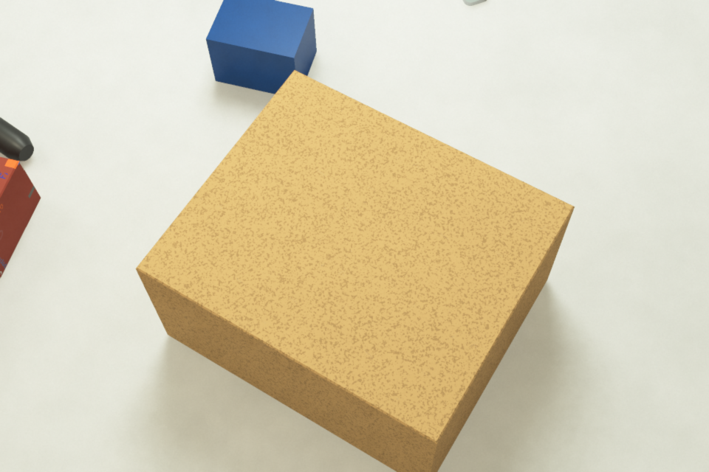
1. How far away from the viewer does the surface at (699,420) sit?
53.0 cm
2. So how far is the surface at (354,75) from the surface at (86,327)?
24.2 cm
3. Say the depth of the box seen at (356,271).
47.9 cm
4. Is it the surface at (532,306) or the surface at (529,257) that's farther from the camera?
the surface at (532,306)
5. Which object, the block seen at (261,43) or the surface at (417,286), has more distance to the camera?
the block seen at (261,43)
6. How far back from the lens is the surface at (354,75)?
64.8 cm
